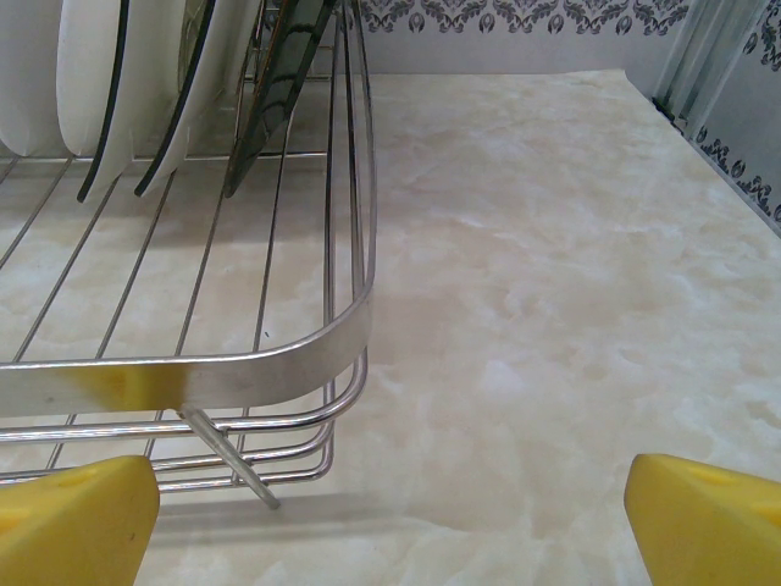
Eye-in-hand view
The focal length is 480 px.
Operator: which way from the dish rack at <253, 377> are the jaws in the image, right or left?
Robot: Right.
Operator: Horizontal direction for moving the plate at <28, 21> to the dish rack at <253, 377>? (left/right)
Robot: Right.
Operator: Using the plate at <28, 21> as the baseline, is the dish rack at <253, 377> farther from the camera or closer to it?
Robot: Closer.
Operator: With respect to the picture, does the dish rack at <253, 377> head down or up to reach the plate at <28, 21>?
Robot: Up.
